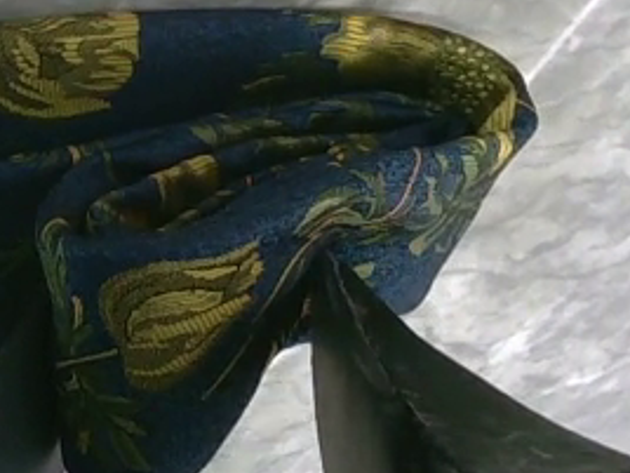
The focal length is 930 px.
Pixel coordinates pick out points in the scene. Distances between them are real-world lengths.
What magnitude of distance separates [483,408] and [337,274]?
0.05 metres

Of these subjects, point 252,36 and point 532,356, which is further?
point 532,356

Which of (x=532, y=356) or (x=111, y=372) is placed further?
(x=532, y=356)

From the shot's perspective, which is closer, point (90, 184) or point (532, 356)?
point (90, 184)

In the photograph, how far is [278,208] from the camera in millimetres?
126

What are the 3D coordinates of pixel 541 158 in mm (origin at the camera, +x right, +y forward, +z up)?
(48, 201, 17)

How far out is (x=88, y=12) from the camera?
125 mm

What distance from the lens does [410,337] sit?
0.361 feet

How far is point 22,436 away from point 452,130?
8.3cm

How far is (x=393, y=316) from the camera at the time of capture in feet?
0.38

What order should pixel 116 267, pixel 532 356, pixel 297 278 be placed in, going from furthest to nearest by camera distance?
pixel 532 356, pixel 297 278, pixel 116 267

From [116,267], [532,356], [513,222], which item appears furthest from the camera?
[532,356]

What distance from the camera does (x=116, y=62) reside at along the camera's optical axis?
12.5 cm

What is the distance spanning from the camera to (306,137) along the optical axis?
13.9cm

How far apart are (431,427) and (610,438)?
0.814 ft

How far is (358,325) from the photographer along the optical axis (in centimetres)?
11.2

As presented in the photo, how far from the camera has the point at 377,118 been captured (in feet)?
0.48

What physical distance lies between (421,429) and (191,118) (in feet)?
0.22

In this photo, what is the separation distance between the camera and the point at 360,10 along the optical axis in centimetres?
15.1

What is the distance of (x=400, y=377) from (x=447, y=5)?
0.09 metres

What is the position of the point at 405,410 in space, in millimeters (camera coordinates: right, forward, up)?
(8, 87, -16)

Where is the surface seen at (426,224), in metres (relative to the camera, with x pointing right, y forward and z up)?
(0.018, 0.155, 0.002)
